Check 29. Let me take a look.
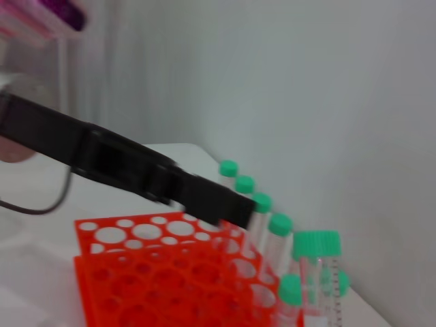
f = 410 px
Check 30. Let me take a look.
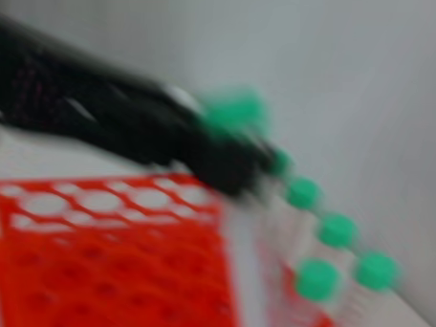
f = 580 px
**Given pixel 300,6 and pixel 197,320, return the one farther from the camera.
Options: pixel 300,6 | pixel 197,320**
pixel 300,6

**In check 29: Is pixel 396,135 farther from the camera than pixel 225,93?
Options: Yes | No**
No

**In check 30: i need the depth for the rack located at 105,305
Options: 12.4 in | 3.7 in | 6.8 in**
12.4 in

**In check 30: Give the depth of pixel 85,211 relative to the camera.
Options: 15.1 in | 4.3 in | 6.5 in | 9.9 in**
15.1 in

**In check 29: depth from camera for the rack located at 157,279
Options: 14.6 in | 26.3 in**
14.6 in

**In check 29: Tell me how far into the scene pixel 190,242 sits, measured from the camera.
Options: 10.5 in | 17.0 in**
17.0 in

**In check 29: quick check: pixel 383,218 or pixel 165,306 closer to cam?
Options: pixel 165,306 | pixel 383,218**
pixel 165,306

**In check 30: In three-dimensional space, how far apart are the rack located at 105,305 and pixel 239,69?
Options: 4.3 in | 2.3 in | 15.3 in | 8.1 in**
15.3 in

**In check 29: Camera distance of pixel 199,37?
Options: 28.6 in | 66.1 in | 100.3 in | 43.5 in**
28.6 in

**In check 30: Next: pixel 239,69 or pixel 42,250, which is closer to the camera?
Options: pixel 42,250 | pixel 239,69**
pixel 42,250

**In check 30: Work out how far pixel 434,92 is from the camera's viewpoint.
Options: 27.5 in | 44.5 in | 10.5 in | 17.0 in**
17.0 in

